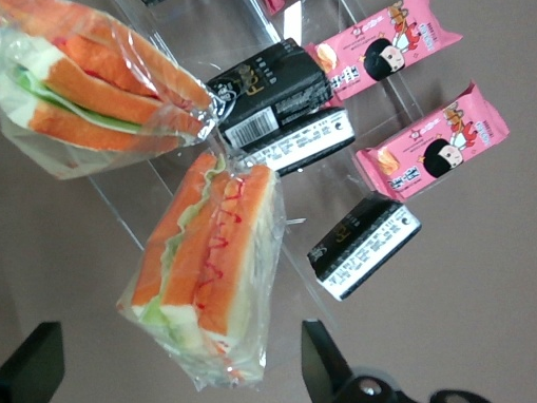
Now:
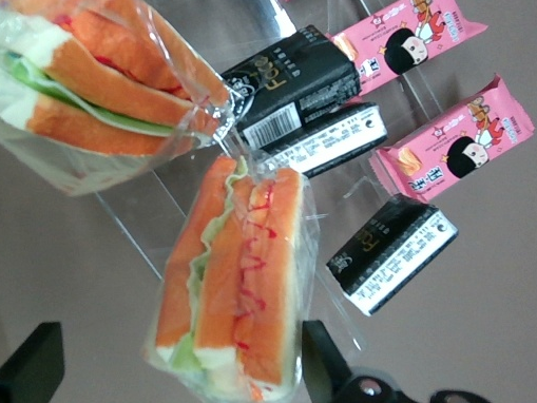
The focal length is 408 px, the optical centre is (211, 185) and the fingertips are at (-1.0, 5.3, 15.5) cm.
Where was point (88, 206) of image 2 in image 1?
[88, 196]
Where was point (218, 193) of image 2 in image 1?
[197, 185]
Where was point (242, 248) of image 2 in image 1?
[211, 230]
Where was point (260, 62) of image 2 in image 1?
[243, 70]
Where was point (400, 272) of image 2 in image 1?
[368, 261]
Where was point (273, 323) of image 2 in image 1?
[227, 289]
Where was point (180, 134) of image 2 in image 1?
[164, 133]
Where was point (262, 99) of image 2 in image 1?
[242, 104]
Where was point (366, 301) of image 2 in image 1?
[337, 287]
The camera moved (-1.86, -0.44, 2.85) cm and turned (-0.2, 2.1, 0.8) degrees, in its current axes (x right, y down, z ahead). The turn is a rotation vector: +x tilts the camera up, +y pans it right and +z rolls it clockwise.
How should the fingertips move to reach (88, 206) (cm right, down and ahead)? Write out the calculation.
In image 1: (88, 196)
Lens distortion: small, but the shift is too small to rely on once the turn is undone
Estimated depth ~ 37.4 cm
Right of the camera = (x - centre x) * depth / focal length = (88 - 211) * 37.4 / 408 = -11.3 cm
Down from the camera = (y - centre y) * depth / focal length = (206 - 185) * 37.4 / 408 = 1.9 cm
From the fingertips = (right, down, depth) - fingertips = (-11.3, 1.9, 37.4) - (-1.0, 5.3, 15.5) = (-10.3, -3.4, 21.9) cm
Between the fingers? no
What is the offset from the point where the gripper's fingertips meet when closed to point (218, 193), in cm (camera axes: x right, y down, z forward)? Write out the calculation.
In image 1: (197, 185)
Lens distortion: small
Without the rotation = (197, 185) rotated by (0.2, -2.1, -0.8) degrees = (182, 184)
Parallax in x = 182 - 218 = -36 px
Pixels from centre = 182 - 211 = -29 px
Depth = (focal length * move right - pixels from centre * move ahead) / parallax = (408 * (-1.86) - (-29) * 2.85) / (-36) = (-758.88 - (-82.65)) / (-36) = -676.23 / (-36) = 18.8 cm
Right of the camera = (x - centre x) * depth / focal length = (218 - 211) * 18.8 / 408 = 0.3 cm
Down from the camera = (y - centre y) * depth / focal length = (193 - 185) * 18.8 / 408 = 0.4 cm
From the fingertips = (right, down, depth) - fingertips = (0.3, 0.4, 18.8) - (-1.0, 5.3, 15.5) = (1.3, -4.9, 3.3) cm
Between the fingers? no
